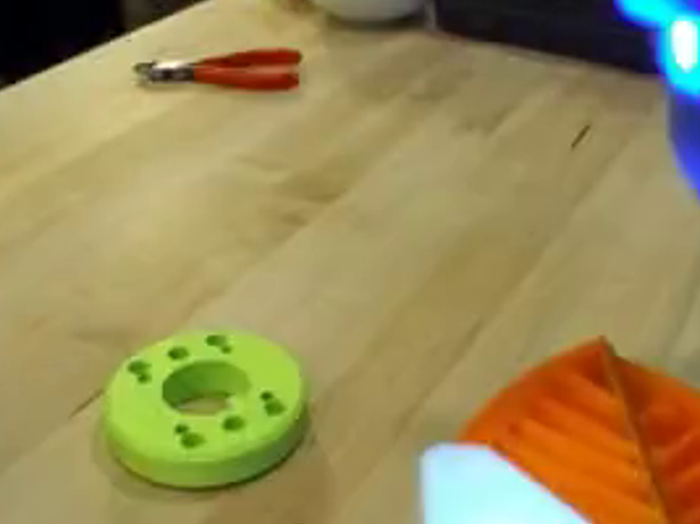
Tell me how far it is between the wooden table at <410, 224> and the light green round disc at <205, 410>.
Around 20.3 cm, point to point.
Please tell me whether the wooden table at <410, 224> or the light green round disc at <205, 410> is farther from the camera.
Farther: the wooden table
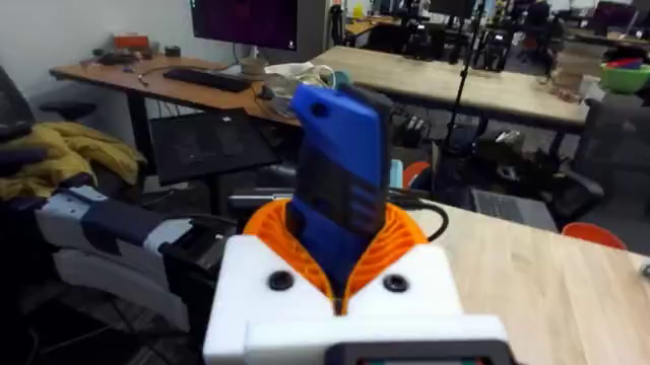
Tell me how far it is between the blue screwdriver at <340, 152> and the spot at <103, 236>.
Around 34.4 cm, point to point.
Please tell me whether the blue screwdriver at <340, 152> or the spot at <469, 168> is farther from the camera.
Farther: the spot at <469, 168>
